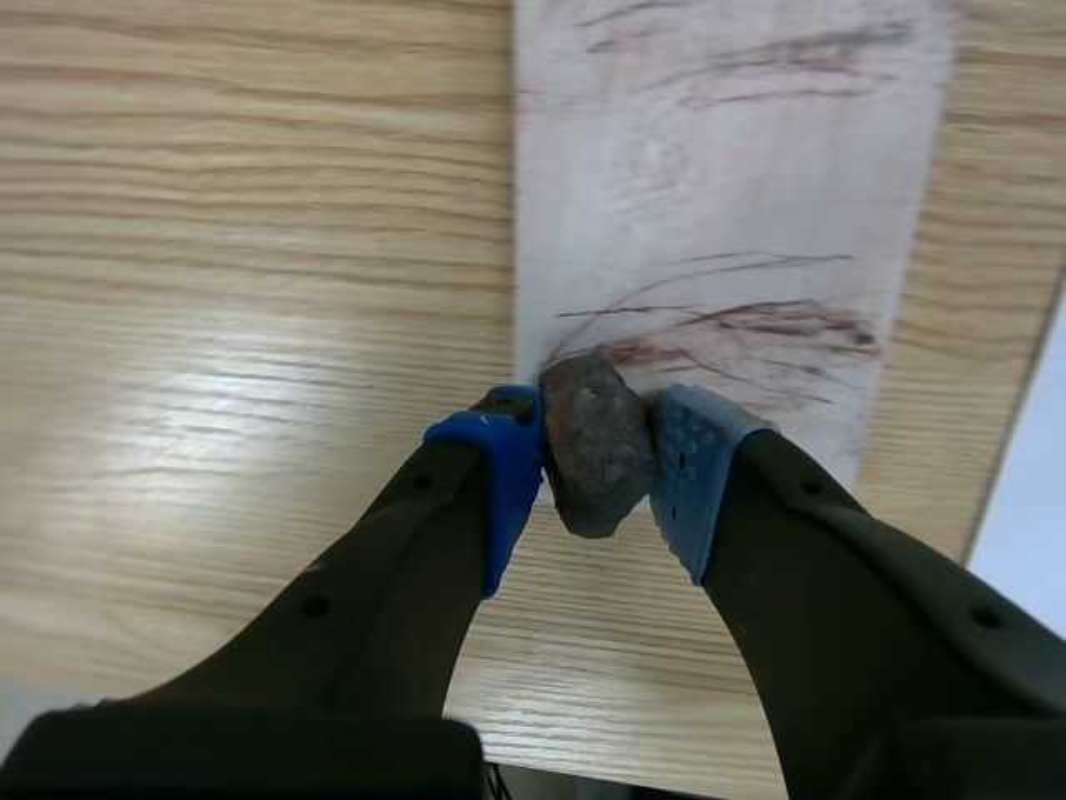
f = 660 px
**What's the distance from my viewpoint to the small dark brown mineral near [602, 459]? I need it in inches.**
4.6 in

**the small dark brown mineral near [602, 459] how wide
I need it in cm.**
1.9 cm

